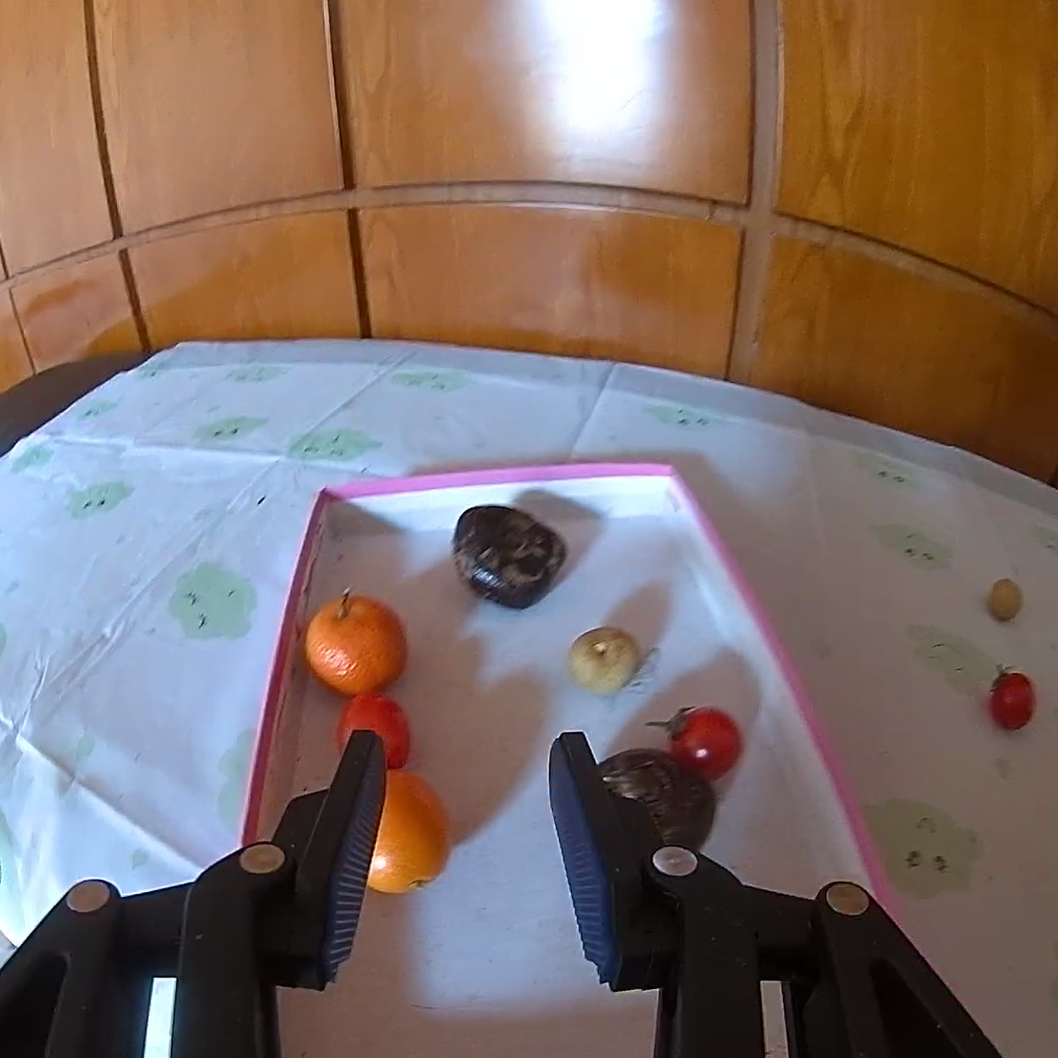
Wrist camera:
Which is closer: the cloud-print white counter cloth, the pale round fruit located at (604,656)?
The pale round fruit.
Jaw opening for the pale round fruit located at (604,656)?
0.027 m.
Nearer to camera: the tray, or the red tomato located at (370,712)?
The tray.
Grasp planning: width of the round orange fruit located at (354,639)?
0.039 m.
